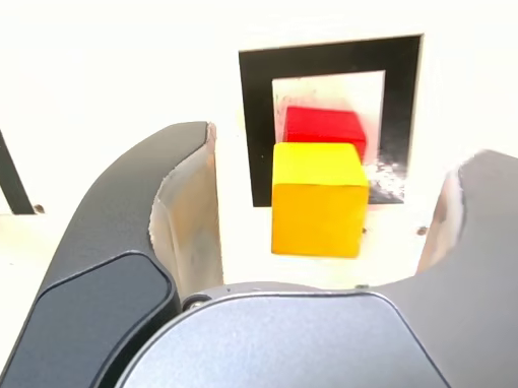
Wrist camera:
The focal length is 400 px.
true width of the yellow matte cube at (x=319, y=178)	0.040m
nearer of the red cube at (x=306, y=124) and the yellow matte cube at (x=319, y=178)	The yellow matte cube
